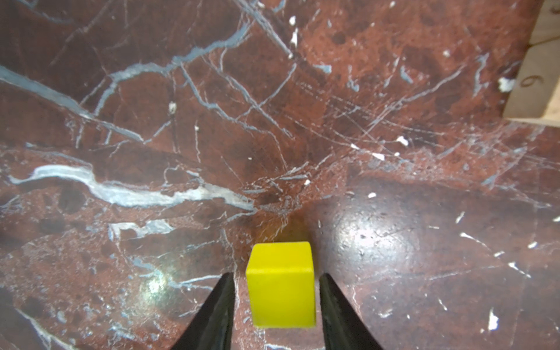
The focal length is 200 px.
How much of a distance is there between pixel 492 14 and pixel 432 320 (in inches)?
5.31

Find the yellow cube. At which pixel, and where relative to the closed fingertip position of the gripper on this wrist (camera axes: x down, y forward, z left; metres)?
[280,285], offset (-0.007, -0.011, -0.001)

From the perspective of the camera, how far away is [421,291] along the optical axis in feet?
0.339

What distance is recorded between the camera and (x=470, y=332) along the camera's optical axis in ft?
0.355

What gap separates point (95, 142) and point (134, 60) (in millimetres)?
42

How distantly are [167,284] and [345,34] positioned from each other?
0.146 metres

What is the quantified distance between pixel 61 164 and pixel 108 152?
27mm

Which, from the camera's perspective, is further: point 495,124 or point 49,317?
point 49,317

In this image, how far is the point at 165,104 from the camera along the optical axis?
8.8cm

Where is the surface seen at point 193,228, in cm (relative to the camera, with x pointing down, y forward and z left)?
(2.6, 10.2, 4.5)

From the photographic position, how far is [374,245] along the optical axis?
0.323ft

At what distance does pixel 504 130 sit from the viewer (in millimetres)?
82

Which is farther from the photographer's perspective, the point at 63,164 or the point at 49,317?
the point at 49,317

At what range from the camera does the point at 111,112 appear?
90mm

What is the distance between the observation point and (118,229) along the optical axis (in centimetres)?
10.5

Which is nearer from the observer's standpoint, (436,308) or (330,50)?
(330,50)

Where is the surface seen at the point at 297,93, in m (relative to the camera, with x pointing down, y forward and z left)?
(-0.032, 0.083, -0.008)

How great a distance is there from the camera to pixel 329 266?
4.05 inches
